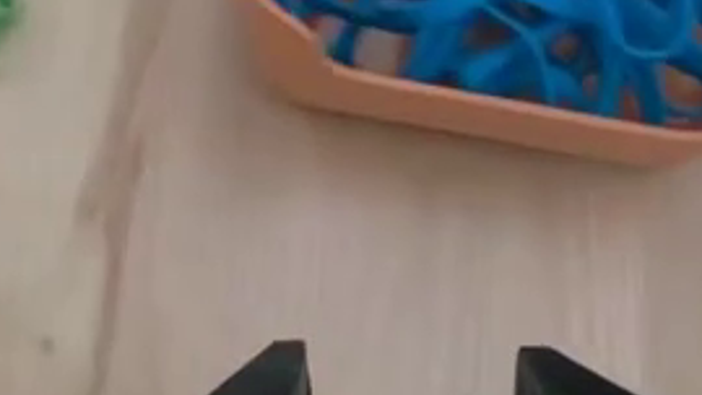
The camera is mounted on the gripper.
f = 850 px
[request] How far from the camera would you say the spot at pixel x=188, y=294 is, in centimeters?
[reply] 21.0 cm
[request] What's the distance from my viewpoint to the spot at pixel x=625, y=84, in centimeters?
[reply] 22.4 cm
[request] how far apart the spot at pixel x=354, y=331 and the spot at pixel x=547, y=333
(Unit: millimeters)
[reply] 51 mm
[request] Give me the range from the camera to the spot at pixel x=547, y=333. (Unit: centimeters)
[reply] 22.2 cm
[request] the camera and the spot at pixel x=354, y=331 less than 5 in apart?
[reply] no
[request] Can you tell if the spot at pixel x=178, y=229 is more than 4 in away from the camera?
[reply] yes
